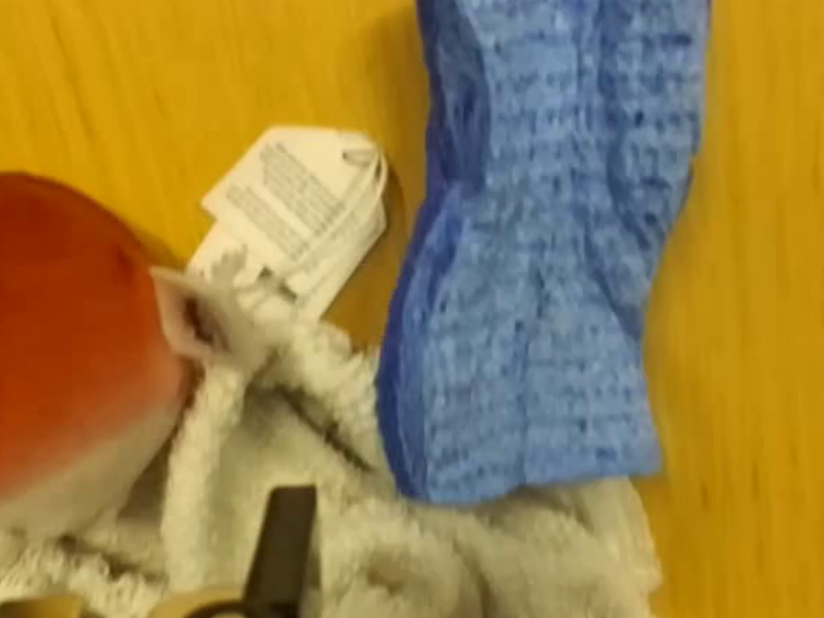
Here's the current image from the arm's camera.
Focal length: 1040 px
Does nudging the blue sponge on its left side, as the camera sees it, move it farther or closer, relative to the white tag at x=295, y=203?
farther

Is the white tag at x=295, y=203 the wrong answer to 'which is more to the right in this image, the white tag at x=295, y=203 or the blue sponge?'
yes

